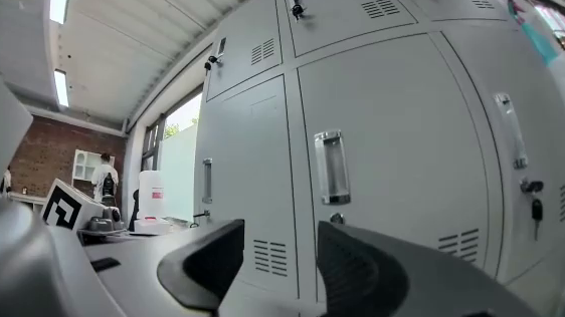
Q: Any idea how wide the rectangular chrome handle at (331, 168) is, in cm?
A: The rectangular chrome handle at (331, 168): about 4.0 cm.
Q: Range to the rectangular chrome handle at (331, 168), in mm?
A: Its depth is about 217 mm.
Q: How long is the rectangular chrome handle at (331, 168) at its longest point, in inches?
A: Best guess, 4.3 in.
